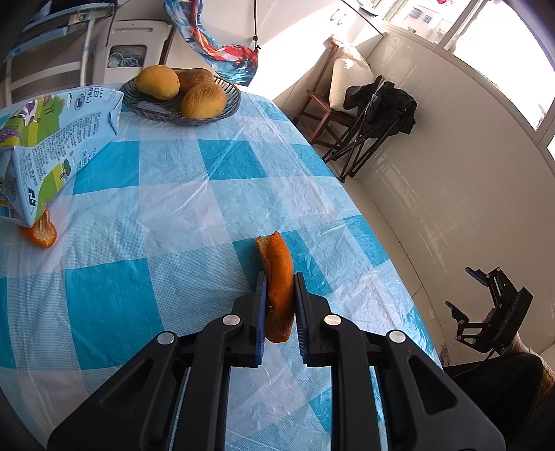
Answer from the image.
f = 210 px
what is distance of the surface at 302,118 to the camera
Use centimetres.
129.9 centimetres
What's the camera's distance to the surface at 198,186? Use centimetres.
15.0 centimetres
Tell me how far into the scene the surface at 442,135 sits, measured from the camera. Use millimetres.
804 millimetres
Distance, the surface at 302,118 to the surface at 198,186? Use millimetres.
1359 millimetres
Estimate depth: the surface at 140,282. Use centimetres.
9.4 centimetres
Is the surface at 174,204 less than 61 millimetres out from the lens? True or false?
false
